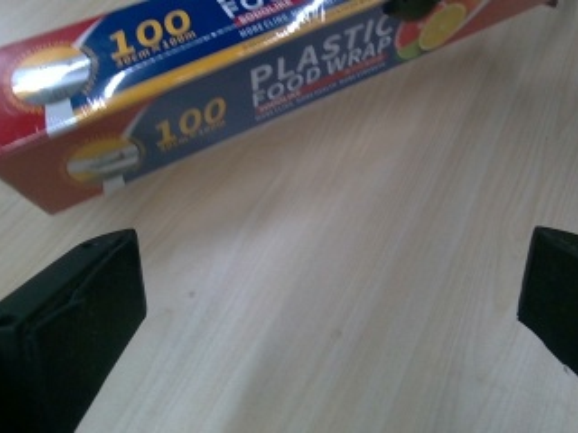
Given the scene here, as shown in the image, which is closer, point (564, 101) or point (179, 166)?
point (179, 166)

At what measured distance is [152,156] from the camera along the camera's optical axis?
206mm

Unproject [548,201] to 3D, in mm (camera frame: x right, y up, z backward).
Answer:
(177, 10, -264)

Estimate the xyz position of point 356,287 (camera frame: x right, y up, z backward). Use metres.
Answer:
(0.040, -0.042, -0.230)

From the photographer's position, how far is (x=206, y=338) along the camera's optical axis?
8.36 inches

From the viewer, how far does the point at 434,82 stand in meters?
0.302

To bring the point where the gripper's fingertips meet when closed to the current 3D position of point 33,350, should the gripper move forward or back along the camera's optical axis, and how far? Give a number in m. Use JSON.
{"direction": "back", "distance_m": 0.056}

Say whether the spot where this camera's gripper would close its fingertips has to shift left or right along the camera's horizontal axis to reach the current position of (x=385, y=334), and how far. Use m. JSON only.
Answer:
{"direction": "right", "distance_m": 0.043}

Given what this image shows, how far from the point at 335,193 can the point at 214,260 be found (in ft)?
0.288

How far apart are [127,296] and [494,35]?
1.204 feet

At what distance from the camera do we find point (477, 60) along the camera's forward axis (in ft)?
1.035

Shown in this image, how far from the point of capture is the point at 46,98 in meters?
0.167

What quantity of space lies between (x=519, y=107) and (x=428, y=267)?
6.27 inches

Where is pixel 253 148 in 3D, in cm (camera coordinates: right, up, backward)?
(-2.4, 4.6, -26.4)

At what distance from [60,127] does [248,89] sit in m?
0.087

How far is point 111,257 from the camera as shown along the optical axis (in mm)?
76

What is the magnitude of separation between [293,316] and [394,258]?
0.235ft

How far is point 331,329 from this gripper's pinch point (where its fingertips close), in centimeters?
12.1

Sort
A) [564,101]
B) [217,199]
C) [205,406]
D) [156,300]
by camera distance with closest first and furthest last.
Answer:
[205,406], [156,300], [217,199], [564,101]

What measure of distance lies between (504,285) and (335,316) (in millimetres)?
107

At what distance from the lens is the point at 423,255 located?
0.241m

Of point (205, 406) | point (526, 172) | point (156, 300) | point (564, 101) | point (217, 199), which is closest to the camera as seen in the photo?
point (205, 406)

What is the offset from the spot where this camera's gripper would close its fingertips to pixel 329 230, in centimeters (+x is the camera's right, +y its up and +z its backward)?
(1.4, -0.2, -13.1)

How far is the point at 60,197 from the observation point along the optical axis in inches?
7.83

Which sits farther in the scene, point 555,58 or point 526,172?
point 555,58

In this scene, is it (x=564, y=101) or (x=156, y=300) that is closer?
(x=156, y=300)

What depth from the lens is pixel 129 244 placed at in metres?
0.082
